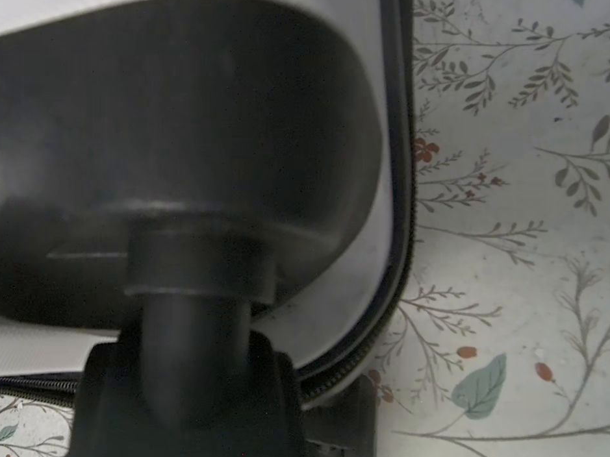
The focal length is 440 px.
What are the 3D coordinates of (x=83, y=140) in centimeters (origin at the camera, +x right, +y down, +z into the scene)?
(-3.1, -1.2, 5.6)

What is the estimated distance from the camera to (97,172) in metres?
0.055

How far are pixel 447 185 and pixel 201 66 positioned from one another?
226 millimetres

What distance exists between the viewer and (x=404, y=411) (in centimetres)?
24.6

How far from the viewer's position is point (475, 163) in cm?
26.6

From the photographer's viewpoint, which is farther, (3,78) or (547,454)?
(547,454)

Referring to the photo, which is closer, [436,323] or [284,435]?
[284,435]

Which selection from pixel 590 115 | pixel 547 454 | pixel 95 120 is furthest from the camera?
pixel 590 115

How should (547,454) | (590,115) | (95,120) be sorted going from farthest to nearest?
(590,115), (547,454), (95,120)

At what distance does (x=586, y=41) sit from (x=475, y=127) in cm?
6.4

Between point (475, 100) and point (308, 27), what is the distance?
231mm

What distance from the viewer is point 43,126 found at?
5.7 cm

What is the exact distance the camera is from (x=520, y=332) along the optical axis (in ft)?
0.810

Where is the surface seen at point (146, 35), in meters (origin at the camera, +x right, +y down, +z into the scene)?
(-0.022, -0.026, 0.058)

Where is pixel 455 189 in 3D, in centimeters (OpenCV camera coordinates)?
(7.5, -1.9, 26.5)

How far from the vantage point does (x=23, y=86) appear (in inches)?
2.29

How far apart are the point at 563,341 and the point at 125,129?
9.52 inches

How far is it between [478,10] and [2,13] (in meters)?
0.275

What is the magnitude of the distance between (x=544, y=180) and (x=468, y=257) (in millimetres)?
50

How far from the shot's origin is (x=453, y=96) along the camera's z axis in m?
0.276

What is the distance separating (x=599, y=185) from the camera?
255mm

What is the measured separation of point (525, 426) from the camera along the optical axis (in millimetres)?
238
